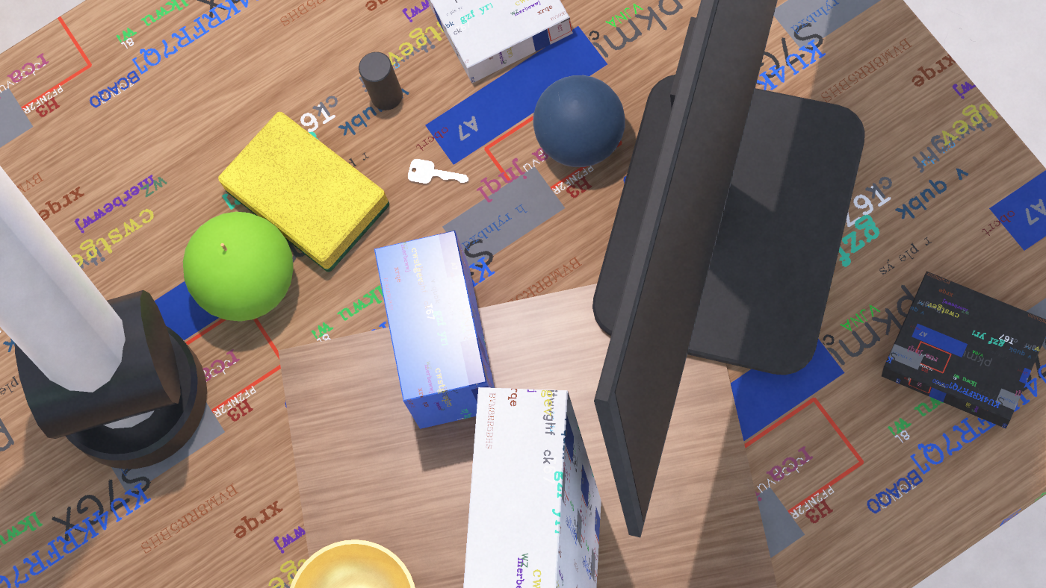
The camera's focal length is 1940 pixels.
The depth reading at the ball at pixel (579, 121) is 1.44 m.
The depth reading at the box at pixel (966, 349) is 1.40 m.
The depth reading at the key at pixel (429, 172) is 1.51 m.
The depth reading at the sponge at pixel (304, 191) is 1.49 m.
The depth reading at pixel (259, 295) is 1.44 m.
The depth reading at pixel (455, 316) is 1.39 m.
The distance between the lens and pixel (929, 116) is 1.49 m.
